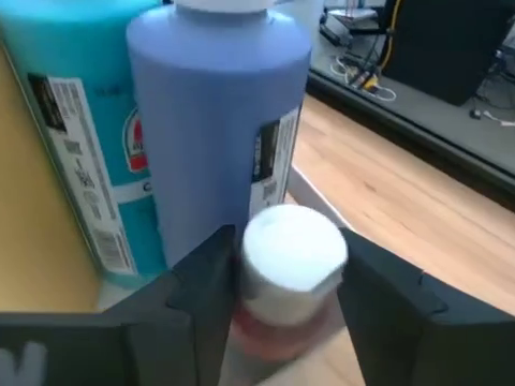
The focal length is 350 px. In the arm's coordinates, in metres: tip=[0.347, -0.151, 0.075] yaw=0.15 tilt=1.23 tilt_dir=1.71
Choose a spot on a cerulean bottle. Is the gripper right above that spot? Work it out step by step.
Cerulean bottle: pixel (92, 161)
Going straight down, the gripper lands at: (290, 254)
Error right in the picture ≈ -0.068 m
Error up in the picture ≈ 0.025 m
Picture right, in the arm's axes = (cos(yaw), sin(yaw)) = (cos(0.15), sin(0.15)) = (0.989, 0.149)
Picture up, in the arm's axes = (-sin(yaw), cos(yaw)) = (-0.149, 0.989)
Move = error right × picture right + error up × picture up = -0.068 × (0.989, 0.149) + 0.025 × (-0.149, 0.989) = (-0.071, 0.015) m
Target = tip + move = (0.347, -0.151) + (-0.071, 0.015) = (0.276, -0.136) m
Distance to move = √((-0.071)² + 0.015²) = 0.073 m
Lined up (within 0.02 m)? 0.073 ≥ 0.02, so no
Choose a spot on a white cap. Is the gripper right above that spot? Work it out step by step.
White cap: pixel (291, 256)
Going straight down, the gripper lands at: (290, 254)
Error right in the picture ≈ -0.002 m
Error up in the picture ≈ -0.015 m
Picture right, in the arm's axes = (cos(yaw), sin(yaw)) = (cos(0.15), sin(0.15)) = (0.989, 0.149)
Picture up, in the arm's axes = (-sin(yaw), cos(yaw)) = (-0.149, 0.989)
Move = error right × picture right + error up × picture up = -0.002 × (0.989, 0.149) + (-0.015) × (-0.149, 0.989) = (0.000, -0.015) m
Target = tip + move = (0.347, -0.151) + (0.000, -0.015) = (0.347, -0.166) m
Distance to move = √(0.000² + (-0.015)²) = 0.015 m
Lined up (within 0.02 m)? 0.015 < 0.02, so yes
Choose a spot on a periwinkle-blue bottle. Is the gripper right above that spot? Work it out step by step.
Periwinkle-blue bottle: pixel (222, 118)
Going straight down, the gripper lands at: (290, 254)
Error right in the picture ≈ -0.022 m
Error up in the picture ≈ 0.004 m
Picture right, in the arm's axes = (cos(yaw), sin(yaw)) = (cos(0.15), sin(0.15)) = (0.989, 0.149)
Picture up, in the arm's axes = (-sin(yaw), cos(yaw)) = (-0.149, 0.989)
Move = error right × picture right + error up × picture up = -0.022 × (0.989, 0.149) + 0.004 × (-0.149, 0.989) = (-0.022, 0.001) m
Target = tip + move = (0.347, -0.151) + (-0.022, 0.001) = (0.325, -0.150) m
Distance to move = √((-0.022)² + 0.001²) = 0.022 m
Lined up (within 0.02 m)? 0.022 ≥ 0.02, so no
